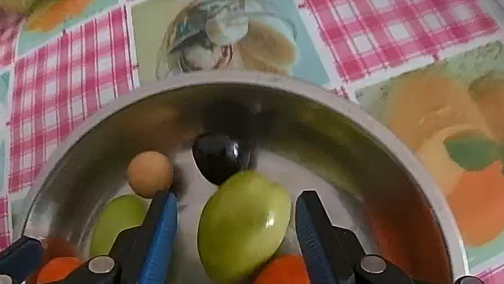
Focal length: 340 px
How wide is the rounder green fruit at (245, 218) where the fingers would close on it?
0.037 m.
